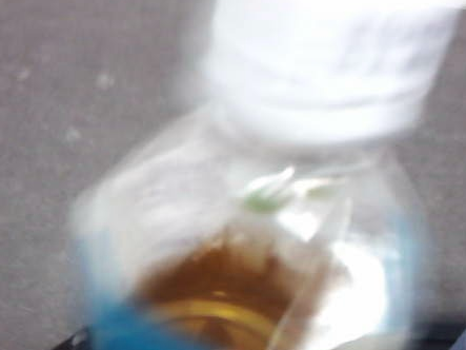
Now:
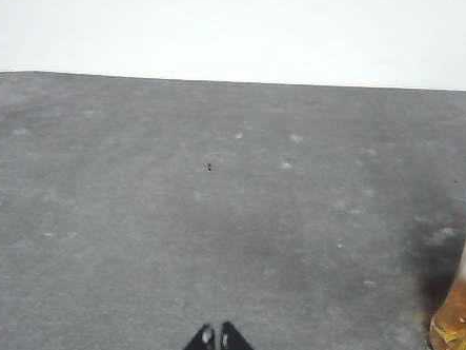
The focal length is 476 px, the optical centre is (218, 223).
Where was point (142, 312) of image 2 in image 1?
out of view
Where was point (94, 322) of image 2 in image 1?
out of view
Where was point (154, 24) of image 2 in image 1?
out of view
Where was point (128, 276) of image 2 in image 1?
out of view
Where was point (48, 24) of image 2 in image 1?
out of view
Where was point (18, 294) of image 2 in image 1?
out of view
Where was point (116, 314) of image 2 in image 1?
out of view
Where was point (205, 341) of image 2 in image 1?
on the gripper
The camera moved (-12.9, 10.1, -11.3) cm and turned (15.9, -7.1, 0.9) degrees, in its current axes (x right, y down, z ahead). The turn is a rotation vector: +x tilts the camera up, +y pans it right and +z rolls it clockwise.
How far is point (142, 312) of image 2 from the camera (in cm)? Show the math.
Same point in image 1: out of view, so can't triangulate
Depth by eye ≈ 30.3 cm
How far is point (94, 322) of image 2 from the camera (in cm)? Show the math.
Same point in image 1: out of view, so can't triangulate
Depth by eye ≈ 29.5 cm
